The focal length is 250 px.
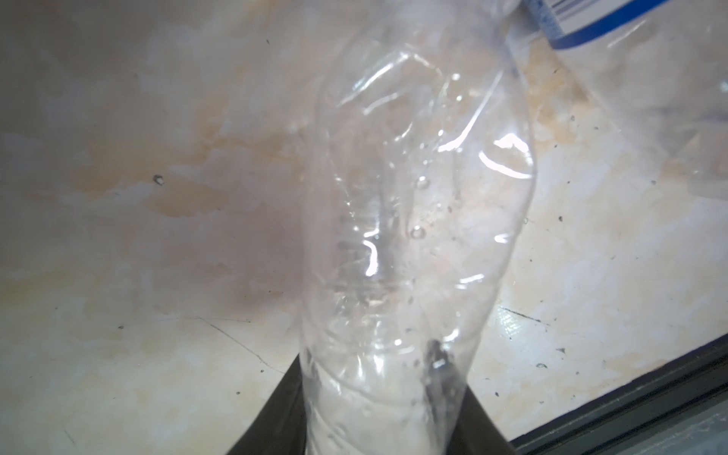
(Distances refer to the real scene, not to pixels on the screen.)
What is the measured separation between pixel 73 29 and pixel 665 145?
231 mm

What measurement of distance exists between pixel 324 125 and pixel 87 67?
7.5cm

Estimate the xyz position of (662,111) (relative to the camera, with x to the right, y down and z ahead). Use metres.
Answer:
(0.130, -0.043, 0.111)

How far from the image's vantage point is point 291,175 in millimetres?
99

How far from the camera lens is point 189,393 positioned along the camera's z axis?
0.409 feet

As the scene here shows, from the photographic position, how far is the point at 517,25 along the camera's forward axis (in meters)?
0.093

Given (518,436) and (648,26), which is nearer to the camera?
(648,26)

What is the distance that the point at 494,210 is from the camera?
0.114 metres

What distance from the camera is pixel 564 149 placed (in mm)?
111

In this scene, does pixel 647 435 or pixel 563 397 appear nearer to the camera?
pixel 563 397

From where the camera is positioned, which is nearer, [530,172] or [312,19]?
[312,19]

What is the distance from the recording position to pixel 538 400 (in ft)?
0.533

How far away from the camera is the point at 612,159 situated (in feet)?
0.378

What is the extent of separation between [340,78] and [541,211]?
0.105 metres

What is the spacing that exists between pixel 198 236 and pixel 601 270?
0.196 m

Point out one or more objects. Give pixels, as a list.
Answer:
- clear white-capped bottle [413, 216]

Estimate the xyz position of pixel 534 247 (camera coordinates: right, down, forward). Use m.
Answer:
(0.081, 0.014, 0.125)

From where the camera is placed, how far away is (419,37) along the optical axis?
0.294 ft
